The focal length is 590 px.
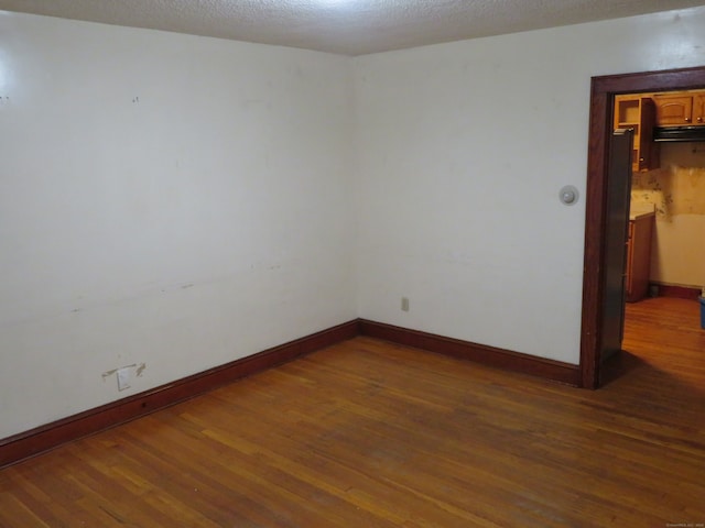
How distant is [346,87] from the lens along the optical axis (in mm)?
4715

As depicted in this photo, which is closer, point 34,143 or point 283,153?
point 34,143

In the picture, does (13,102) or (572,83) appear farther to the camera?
(572,83)

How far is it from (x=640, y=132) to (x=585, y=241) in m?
2.49

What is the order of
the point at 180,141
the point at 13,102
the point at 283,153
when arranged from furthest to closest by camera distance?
the point at 283,153 > the point at 180,141 > the point at 13,102

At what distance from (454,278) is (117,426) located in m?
2.52

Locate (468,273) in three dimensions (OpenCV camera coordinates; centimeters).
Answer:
(87, 7, 436)

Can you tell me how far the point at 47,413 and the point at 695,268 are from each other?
5.98 meters

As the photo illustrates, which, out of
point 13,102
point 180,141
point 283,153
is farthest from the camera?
point 283,153

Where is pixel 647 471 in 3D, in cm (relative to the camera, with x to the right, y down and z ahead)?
(144, 102, 287)

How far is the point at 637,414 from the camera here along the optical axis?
3.49m

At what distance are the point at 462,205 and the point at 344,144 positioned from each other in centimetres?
113

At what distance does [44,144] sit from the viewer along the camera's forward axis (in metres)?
3.01

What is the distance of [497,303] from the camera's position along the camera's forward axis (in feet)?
13.9

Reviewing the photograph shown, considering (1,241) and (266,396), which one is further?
(266,396)

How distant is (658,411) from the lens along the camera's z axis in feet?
11.5

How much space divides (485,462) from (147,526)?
5.36 ft

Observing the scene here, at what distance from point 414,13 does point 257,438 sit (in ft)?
8.09

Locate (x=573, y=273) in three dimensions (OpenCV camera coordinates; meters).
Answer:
(1.45, 0.06, 3.83)

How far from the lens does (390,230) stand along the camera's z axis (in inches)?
188

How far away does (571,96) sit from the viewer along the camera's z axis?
3676mm

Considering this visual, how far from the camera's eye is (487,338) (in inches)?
170

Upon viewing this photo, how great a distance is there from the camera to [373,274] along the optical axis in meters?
4.94
